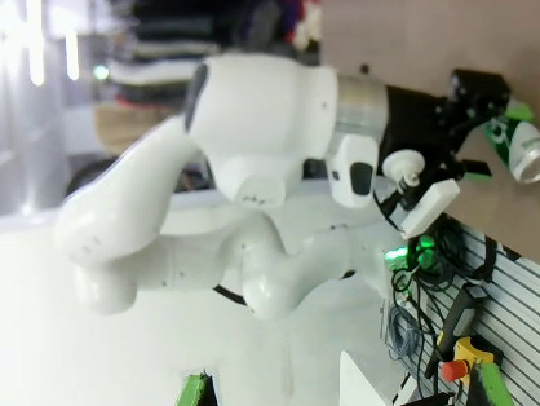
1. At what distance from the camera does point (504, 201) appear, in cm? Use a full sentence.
In this image, the depth of point (504, 201) is roughly 49.9 centimetres.
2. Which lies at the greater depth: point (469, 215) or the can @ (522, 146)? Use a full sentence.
Between point (469, 215) and the can @ (522, 146), the more distant from the lens is point (469, 215).
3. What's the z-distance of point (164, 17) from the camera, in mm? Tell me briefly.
From the lens, point (164, 17) is about 1586 millimetres away.
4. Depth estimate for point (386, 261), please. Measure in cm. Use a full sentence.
The estimated depth of point (386, 261) from the camera is 83.7 centimetres.
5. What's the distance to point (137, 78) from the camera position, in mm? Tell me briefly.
Point (137, 78) lies at roughly 1617 millimetres from the camera.
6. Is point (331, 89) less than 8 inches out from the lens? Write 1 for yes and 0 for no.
0
